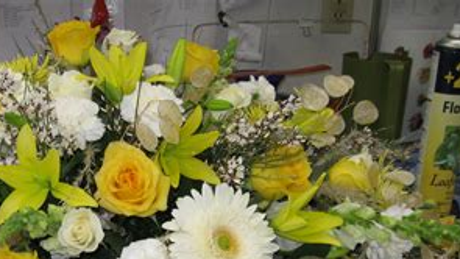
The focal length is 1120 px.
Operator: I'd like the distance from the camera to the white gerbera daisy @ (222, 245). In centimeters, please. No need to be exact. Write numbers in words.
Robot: one hundred thirteen centimetres
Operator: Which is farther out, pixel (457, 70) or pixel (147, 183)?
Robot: pixel (457, 70)
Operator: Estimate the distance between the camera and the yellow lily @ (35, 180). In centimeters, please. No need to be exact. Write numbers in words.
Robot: one hundred fifteen centimetres
